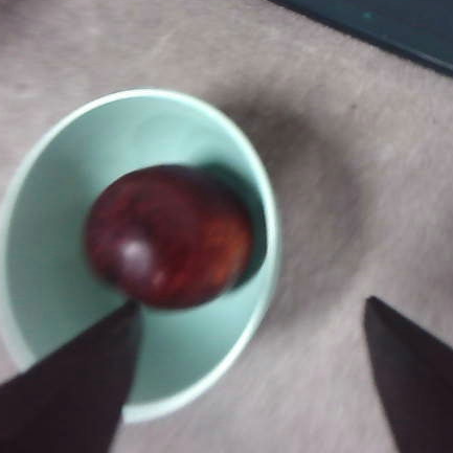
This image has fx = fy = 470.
Turning the image 90 degrees clockwise, in which half would the bowl seen at column 40, row 191 land, bottom or top? -> top
To slip past the dark flat tray seen at column 430, row 4 without contact, should the gripper travel along the left or right part of the frame? -> left
